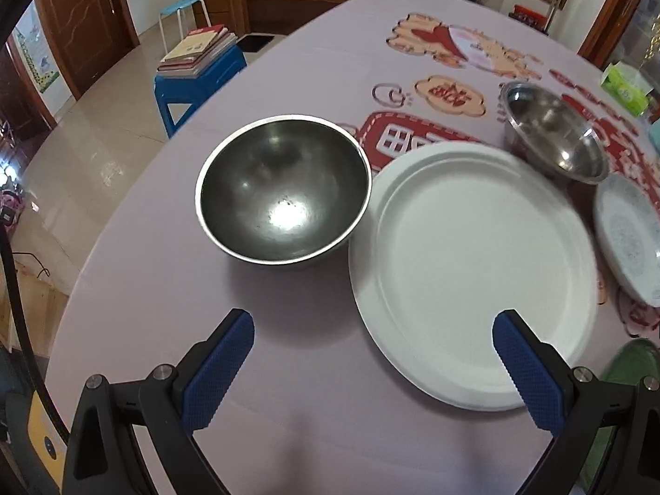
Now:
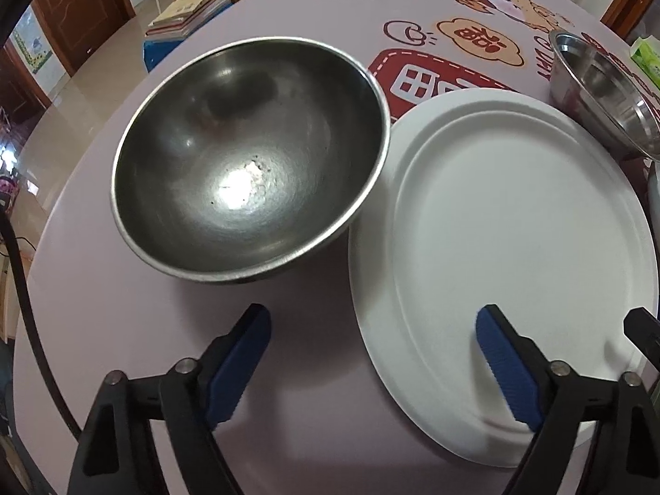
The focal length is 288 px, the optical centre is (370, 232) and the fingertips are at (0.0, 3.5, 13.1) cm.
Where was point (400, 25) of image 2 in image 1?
[385, 88]
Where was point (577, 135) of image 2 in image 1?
[522, 171]
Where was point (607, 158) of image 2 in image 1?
[549, 187]
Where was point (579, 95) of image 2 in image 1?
[522, 139]
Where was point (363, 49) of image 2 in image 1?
[356, 113]
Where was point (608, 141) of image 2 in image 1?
[550, 173]
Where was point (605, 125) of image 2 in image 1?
[544, 161]
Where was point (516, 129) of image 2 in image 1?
[470, 170]
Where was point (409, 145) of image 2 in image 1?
[388, 188]
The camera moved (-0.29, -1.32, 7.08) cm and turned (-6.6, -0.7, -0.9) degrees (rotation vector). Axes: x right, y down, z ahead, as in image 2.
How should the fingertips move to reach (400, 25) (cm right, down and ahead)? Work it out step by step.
In image 1: (385, 88)
Lens distortion: too large to triangulate
Depth ~ 19.8 cm
Right of the camera ~ 2.5 cm
Down from the camera ~ -17.7 cm
Offset = (right, down, depth) - fingertips = (2.5, -17.7, 19.8) - (0.0, 3.5, 13.1) = (2.5, -21.2, 6.7) cm
Is that point where the fingertips would close? no
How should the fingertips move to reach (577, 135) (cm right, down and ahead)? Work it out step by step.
In image 1: (522, 171)
Lens distortion: too large to triangulate
Depth ~ 16.5 cm
Right of the camera ~ 15.5 cm
Down from the camera ~ -7.3 cm
Offset = (right, down, depth) - fingertips = (15.5, -7.3, 16.5) - (0.0, 3.5, 13.1) = (15.5, -10.8, 3.4) cm
Is that point where the fingertips would close? no
